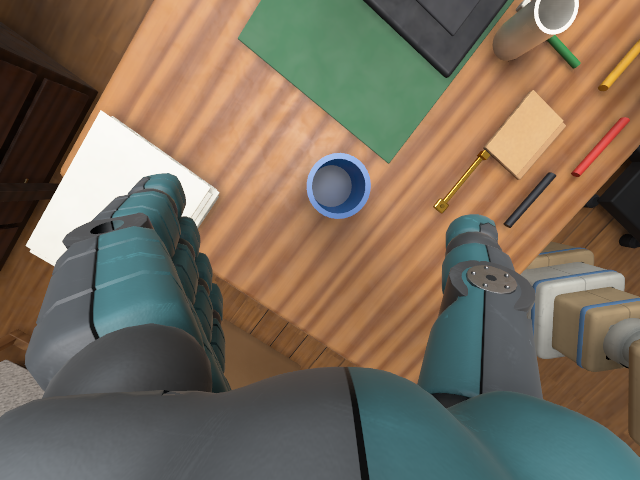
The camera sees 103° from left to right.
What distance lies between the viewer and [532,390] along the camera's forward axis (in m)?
0.073

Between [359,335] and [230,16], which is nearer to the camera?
[230,16]

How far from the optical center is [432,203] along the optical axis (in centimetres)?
52.6

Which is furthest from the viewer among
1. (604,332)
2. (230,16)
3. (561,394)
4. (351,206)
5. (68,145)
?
(561,394)

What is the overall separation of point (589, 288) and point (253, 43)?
3.529ft

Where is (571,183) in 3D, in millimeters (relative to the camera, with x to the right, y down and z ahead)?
(523, -118, 530)

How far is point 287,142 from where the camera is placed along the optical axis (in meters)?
0.488

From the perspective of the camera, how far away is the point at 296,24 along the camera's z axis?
1.455ft

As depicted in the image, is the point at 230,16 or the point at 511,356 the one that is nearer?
the point at 511,356

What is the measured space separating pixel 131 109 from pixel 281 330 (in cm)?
118.1

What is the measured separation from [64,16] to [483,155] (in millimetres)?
1649

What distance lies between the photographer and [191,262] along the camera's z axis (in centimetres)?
13.3

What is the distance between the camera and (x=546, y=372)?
1.522m

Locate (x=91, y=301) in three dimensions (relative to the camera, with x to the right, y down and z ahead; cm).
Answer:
(-4.8, 1.3, 5.3)

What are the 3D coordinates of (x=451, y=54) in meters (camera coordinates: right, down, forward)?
(0.235, -0.331, 0.456)

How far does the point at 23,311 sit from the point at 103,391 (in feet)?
6.448

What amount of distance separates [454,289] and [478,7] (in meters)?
0.582

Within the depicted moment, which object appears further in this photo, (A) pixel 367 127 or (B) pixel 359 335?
(B) pixel 359 335

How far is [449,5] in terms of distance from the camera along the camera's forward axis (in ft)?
1.427

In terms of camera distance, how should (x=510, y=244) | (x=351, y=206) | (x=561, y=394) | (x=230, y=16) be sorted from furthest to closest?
1. (x=561, y=394)
2. (x=510, y=244)
3. (x=230, y=16)
4. (x=351, y=206)

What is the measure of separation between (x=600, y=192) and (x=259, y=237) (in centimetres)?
176.0

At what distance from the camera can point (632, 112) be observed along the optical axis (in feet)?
1.660

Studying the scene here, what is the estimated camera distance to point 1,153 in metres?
0.926
